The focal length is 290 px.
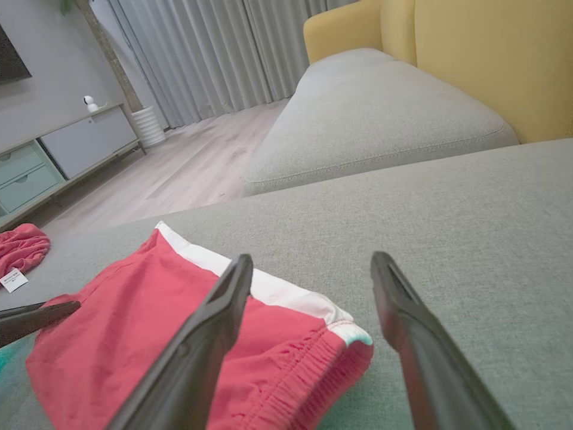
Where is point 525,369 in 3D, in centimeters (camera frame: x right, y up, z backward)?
(12.5, -8.1, -13.6)

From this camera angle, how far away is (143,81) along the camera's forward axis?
374.0 cm

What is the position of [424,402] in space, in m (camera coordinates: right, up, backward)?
(0.030, -0.041, -0.058)

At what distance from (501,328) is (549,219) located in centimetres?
12.2

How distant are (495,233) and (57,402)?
340mm

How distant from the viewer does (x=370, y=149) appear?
0.553 metres

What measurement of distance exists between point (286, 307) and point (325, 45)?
2767mm

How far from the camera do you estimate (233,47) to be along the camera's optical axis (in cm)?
348.4

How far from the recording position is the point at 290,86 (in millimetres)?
3573

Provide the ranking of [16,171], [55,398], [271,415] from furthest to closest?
[16,171]
[55,398]
[271,415]

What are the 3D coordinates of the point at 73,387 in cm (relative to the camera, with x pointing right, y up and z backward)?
(-14.3, -11.5, -19.3)

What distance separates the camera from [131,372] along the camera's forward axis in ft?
0.634

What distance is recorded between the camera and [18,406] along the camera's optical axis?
0.725ft

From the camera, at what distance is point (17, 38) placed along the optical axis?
238.5cm

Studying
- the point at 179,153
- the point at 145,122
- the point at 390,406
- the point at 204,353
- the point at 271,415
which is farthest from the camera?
the point at 145,122

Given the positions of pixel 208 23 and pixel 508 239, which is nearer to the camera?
pixel 508 239

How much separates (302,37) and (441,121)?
3.273 m

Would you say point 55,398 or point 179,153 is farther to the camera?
point 179,153

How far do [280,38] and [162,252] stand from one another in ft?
11.867

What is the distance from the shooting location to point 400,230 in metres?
0.256

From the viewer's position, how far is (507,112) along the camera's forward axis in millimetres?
557

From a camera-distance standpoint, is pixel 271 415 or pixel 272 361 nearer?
pixel 271 415

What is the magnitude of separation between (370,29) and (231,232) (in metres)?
2.615
